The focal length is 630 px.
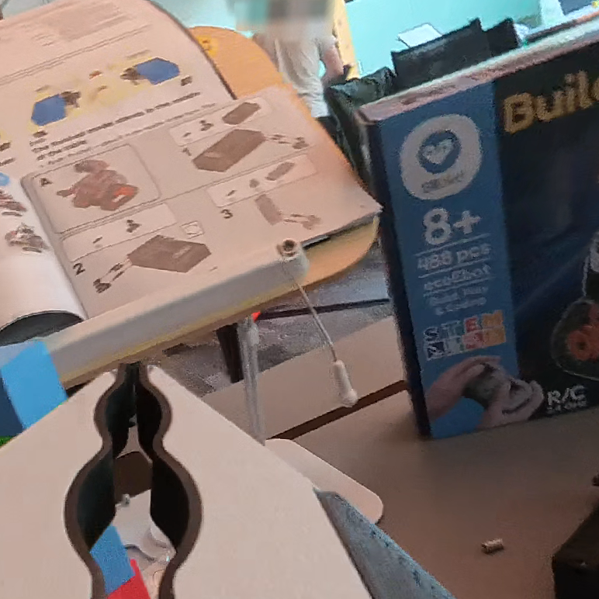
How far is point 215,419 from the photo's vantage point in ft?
0.363

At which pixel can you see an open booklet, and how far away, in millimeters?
[76, 194], 391 millimeters

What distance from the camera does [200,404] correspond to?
0.114 metres

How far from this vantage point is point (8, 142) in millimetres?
415

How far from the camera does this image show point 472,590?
1.080 feet

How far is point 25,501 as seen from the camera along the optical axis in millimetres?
82

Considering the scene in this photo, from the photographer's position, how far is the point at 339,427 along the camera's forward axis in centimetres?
53.8

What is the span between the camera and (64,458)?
0.304ft
